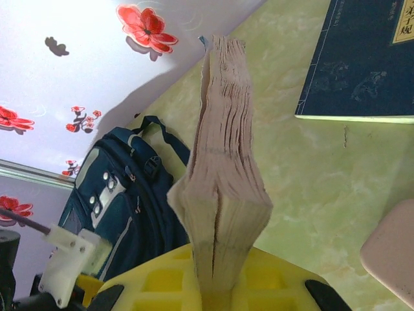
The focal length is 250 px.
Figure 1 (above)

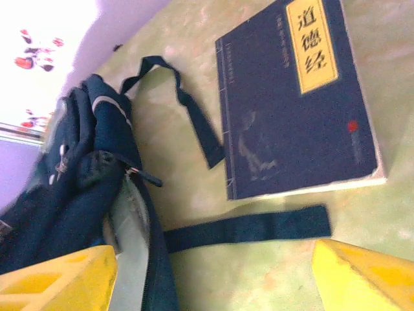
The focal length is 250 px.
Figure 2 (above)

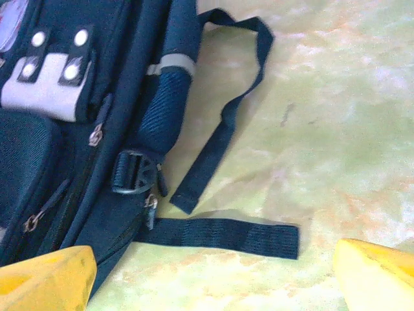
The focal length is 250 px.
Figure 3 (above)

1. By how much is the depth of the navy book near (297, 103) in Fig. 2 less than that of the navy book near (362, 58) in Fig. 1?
0.058 m
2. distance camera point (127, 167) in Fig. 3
0.192 m
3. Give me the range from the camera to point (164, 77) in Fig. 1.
0.561 m
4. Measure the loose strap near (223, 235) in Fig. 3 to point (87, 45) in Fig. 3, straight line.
0.200 m
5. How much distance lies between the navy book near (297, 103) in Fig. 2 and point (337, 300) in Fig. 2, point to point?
0.164 m
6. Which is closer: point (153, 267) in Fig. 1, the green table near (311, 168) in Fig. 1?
point (153, 267) in Fig. 1
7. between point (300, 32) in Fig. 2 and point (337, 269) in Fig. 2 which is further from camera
point (300, 32) in Fig. 2
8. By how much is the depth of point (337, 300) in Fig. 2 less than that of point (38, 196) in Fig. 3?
0.111 m
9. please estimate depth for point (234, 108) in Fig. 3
0.236 m
